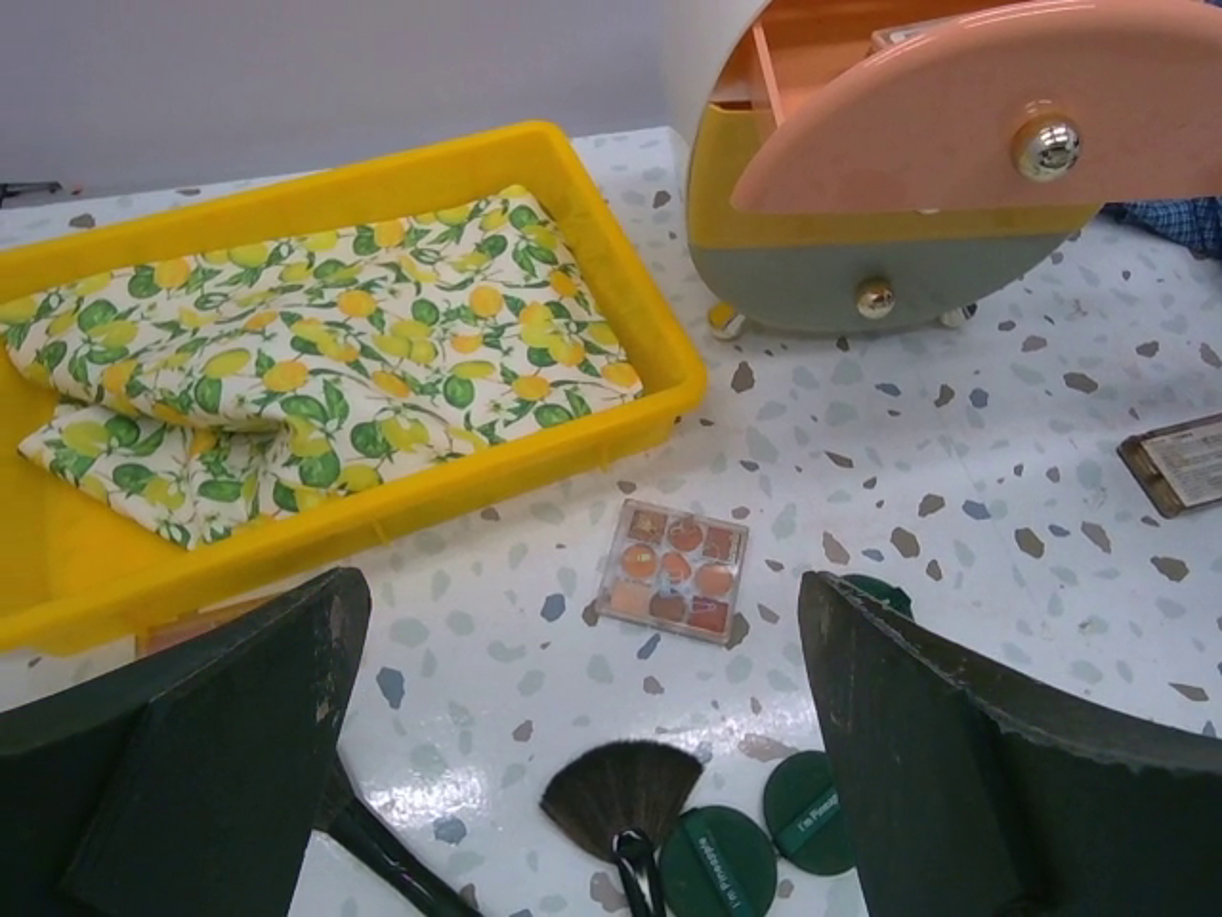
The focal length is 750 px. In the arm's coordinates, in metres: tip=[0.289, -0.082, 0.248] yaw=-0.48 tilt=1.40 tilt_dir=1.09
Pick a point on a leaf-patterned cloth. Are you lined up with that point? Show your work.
Leaf-patterned cloth: pixel (252, 383)
Going straight down, the gripper lands at: (599, 778)
Error right in the picture ≈ -0.176 m
Error up in the picture ≈ 0.175 m
Picture right, in the arm's axes = (cos(yaw), sin(yaw)) = (cos(-0.48), sin(-0.48)) = (0.887, -0.462)
Picture up, in the arm's axes = (-sin(yaw), cos(yaw)) = (0.462, 0.887)
Move = error right × picture right + error up × picture up = -0.176 × (0.887, -0.462) + 0.175 × (0.462, 0.887) = (-0.075, 0.237) m
Goal = tip + move = (0.289, -0.082) + (-0.075, 0.237) = (0.214, 0.155) m
Length of the move = √((-0.075)² + 0.237²) = 0.249 m
Lined up (within 0.02 m)? 0.249 ≥ 0.02, so no
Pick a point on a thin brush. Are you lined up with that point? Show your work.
Thin brush: pixel (617, 801)
Going straight down, the gripper lands at: (599, 778)
Error right in the picture ≈ 0.007 m
Error up in the picture ≈ -0.010 m
Picture right, in the arm's axes = (cos(yaw), sin(yaw)) = (cos(-0.48), sin(-0.48)) = (0.887, -0.462)
Picture up, in the arm's axes = (-sin(yaw), cos(yaw)) = (0.462, 0.887)
Move = error right × picture right + error up × picture up = 0.007 × (0.887, -0.462) + (-0.010) × (0.462, 0.887) = (0.002, -0.012) m
Goal = tip + move = (0.289, -0.082) + (0.002, -0.012) = (0.291, -0.094) m
Length of the move = √(0.002² + (-0.012)²) = 0.012 m
Lined up (within 0.02 m)? 0.012 < 0.02, so yes
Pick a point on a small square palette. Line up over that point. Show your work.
Small square palette: pixel (673, 574)
Going straight down, the gripper lands at: (599, 778)
Error right in the picture ≈ 0.036 m
Error up in the picture ≈ 0.101 m
Picture right, in the arm's axes = (cos(yaw), sin(yaw)) = (cos(-0.48), sin(-0.48)) = (0.887, -0.462)
Picture up, in the arm's axes = (-sin(yaw), cos(yaw)) = (0.462, 0.887)
Move = error right × picture right + error up × picture up = 0.036 × (0.887, -0.462) + 0.101 × (0.462, 0.887) = (0.079, 0.073) m
Goal = tip + move = (0.289, -0.082) + (0.079, 0.073) = (0.368, -0.009) m
Length of the move = √(0.079² + 0.073²) = 0.108 m
Lined up before the move (within 0.02 m)? 0.108 ≥ 0.02, so no
